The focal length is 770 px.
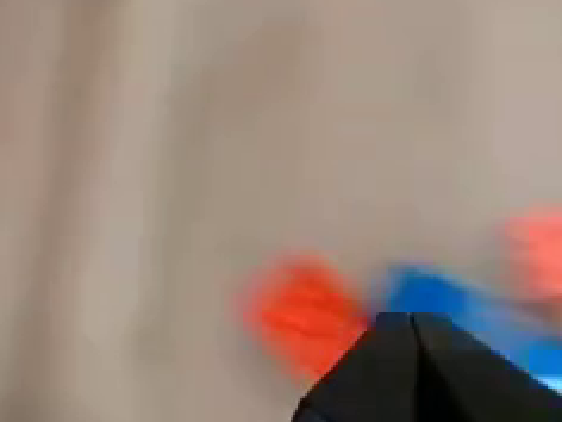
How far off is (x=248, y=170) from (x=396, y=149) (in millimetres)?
61

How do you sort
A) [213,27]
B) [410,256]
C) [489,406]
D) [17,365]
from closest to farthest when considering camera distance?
[489,406]
[410,256]
[17,365]
[213,27]

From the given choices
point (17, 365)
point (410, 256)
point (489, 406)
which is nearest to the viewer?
point (489, 406)

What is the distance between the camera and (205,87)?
338 millimetres

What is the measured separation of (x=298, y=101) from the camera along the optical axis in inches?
12.78

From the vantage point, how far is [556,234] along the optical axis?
0.26 metres

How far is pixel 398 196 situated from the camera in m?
0.30

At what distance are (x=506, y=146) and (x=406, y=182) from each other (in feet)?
0.14

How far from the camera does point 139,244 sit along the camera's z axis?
320 millimetres

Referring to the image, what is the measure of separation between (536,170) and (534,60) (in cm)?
4.8

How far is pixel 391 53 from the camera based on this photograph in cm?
32.1

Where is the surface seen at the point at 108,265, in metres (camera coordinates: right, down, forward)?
(-0.069, 0.022, 0.320)

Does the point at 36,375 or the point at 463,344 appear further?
the point at 36,375

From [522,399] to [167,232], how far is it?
0.827 ft

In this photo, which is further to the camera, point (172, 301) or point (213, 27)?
point (213, 27)

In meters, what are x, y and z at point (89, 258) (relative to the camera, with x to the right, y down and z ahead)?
(-0.078, 0.020, 0.323)

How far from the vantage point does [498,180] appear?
29.2cm

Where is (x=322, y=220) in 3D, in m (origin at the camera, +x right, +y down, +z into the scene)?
(0.017, 0.004, 0.304)

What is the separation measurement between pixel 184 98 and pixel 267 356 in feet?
0.39

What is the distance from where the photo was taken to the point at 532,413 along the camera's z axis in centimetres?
7.3

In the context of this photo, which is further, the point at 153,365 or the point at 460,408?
the point at 153,365

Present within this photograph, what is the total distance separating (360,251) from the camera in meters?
0.30

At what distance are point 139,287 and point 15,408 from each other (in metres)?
0.07
